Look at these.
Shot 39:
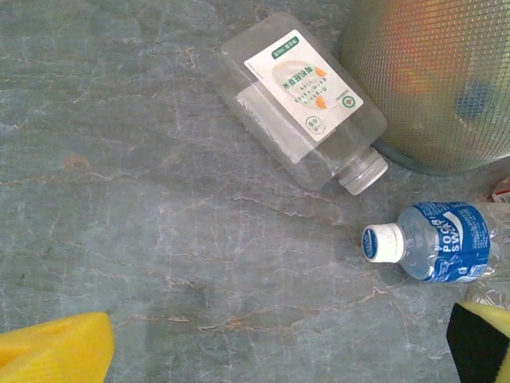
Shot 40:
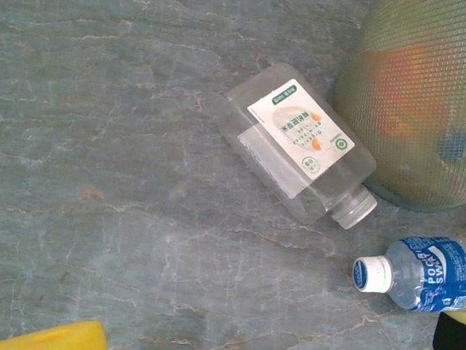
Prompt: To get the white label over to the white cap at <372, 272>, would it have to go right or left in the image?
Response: Right

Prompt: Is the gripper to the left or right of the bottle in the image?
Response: Left

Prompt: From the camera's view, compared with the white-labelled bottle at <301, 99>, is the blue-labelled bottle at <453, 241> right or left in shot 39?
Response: Right

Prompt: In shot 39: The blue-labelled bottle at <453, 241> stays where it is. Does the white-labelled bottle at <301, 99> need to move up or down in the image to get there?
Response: Down

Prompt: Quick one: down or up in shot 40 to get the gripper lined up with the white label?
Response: Up

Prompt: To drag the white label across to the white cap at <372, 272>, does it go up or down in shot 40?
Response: Down

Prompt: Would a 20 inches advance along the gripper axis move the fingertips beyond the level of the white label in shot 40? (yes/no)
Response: Yes

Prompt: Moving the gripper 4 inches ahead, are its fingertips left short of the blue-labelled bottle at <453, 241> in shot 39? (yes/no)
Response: Yes

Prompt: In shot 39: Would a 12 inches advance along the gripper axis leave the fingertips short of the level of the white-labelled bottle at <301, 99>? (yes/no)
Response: No

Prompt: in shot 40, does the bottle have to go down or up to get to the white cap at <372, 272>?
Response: Down

